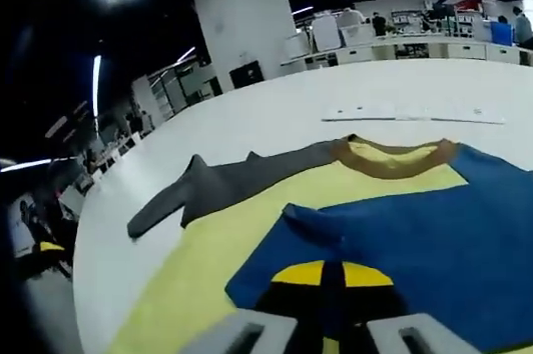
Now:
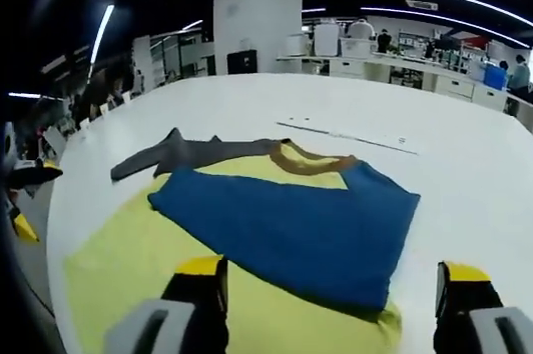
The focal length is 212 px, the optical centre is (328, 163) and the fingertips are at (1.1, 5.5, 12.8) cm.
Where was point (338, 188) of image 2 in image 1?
[456, 185]
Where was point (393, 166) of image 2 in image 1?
[490, 142]
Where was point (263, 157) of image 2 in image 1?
[333, 165]
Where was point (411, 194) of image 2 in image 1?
[529, 172]
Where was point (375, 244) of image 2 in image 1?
out of view
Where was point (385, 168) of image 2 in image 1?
[483, 147]
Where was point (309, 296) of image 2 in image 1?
[497, 348]
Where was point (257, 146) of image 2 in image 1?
[316, 152]
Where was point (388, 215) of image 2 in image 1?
[527, 204]
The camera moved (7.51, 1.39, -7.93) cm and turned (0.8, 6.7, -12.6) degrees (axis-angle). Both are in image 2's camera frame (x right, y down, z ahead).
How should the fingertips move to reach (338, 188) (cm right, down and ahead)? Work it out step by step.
In image 1: (456, 185)
Lens distortion: too large to triangulate
Depth by eye: about 24.8 cm
Right of the camera = (x - centre x) * depth / focal length = (338 - 328) * 24.8 / 212 = 1.2 cm
Down from the camera = (y - centre y) * depth / focal length = (188 - 163) * 24.8 / 212 = 2.9 cm
Offset = (right, down, depth) - fingertips = (1.2, 2.9, 24.8) - (1.1, 5.5, 12.8) = (0.1, -2.6, 12.0) cm
If I closed now, would that point be between the fingertips? no
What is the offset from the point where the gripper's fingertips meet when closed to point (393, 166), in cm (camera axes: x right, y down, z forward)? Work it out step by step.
In image 1: (490, 142)
Lens distortion: too large to triangulate
Depth by eye: about 29.9 cm
Right of the camera: about 9.5 cm
Down from the camera: about 0.4 cm
Offset = (right, down, depth) - fingertips = (9.5, 0.4, 29.9) - (1.1, 5.5, 12.8) = (8.4, -5.1, 17.1) cm
If I closed now, would that point be between the fingertips? no
